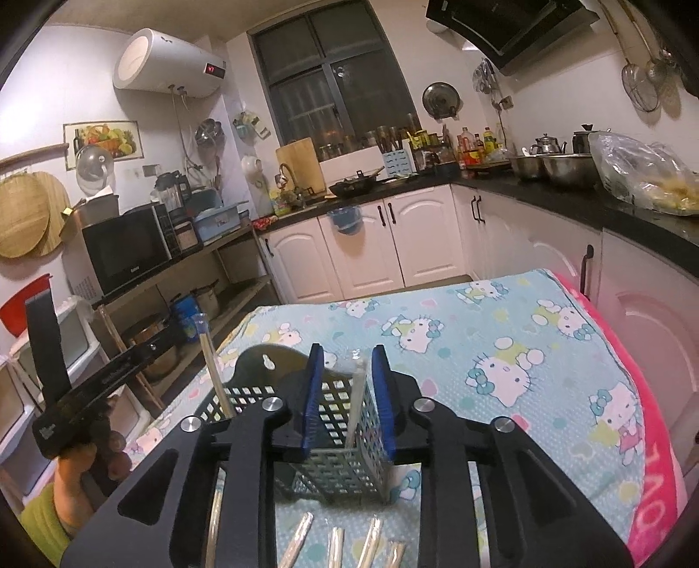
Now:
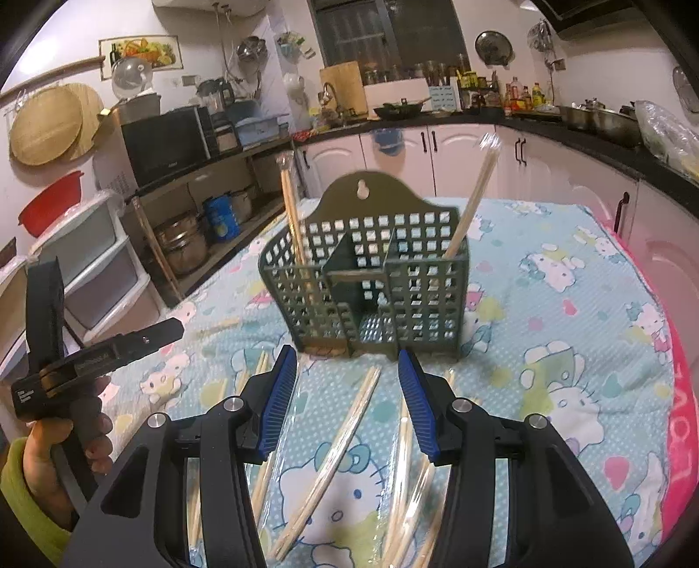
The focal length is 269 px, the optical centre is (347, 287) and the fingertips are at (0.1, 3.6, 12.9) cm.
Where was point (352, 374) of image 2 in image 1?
[288, 519]
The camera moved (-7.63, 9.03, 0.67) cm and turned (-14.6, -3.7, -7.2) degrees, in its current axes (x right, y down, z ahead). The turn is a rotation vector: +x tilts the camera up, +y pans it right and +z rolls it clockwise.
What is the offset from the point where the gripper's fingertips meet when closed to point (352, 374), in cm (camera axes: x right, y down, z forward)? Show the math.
Match in image 1: (288, 519)
Lens distortion: too large to triangulate
Depth ≈ 24.6 cm
Right of the camera ≈ 0.4 cm
Down from the camera ≈ 8.2 cm
Offset = (right, down, depth) - fingertips = (0.4, 8.2, 24.6) - (0.1, 3.6, 12.9) = (0.3, 4.6, 11.7) cm
Would closing now pinch that exact spot? no
